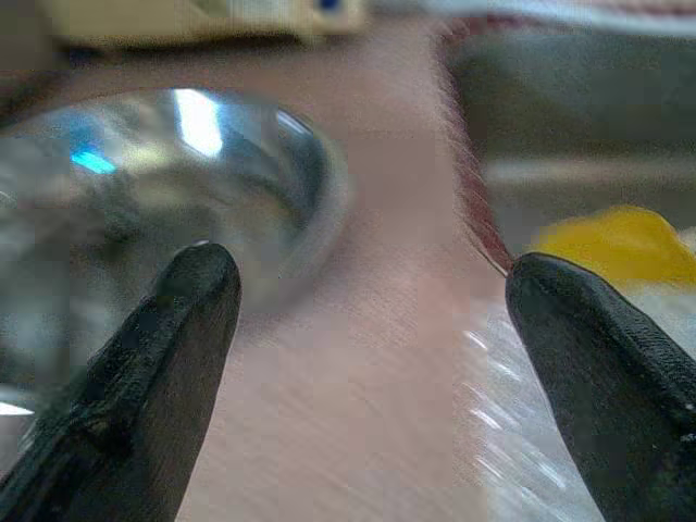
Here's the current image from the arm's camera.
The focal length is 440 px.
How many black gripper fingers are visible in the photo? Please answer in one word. Two
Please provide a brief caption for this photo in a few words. Robot gripper above a pinkish surface
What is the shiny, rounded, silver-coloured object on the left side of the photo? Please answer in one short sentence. It is a metal bowl.
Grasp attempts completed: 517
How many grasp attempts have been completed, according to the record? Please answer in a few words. 517 grasp attempts
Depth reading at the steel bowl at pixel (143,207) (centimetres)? 20.8
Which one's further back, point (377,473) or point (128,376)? point (377,473)
